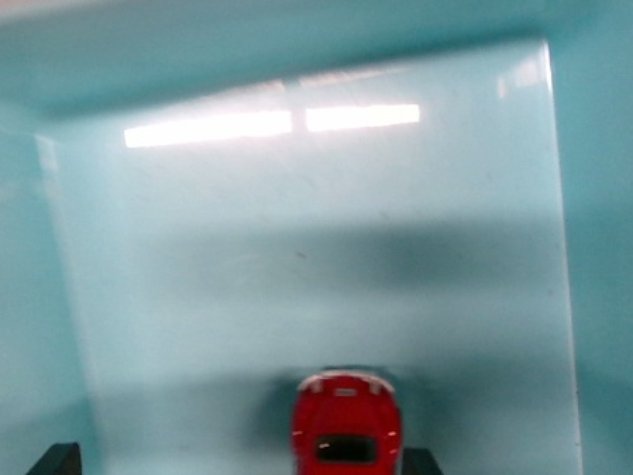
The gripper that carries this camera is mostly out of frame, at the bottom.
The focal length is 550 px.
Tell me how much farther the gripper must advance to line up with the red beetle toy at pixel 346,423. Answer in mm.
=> about 37 millimeters
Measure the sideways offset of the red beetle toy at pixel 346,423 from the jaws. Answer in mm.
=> right: 35 millimeters
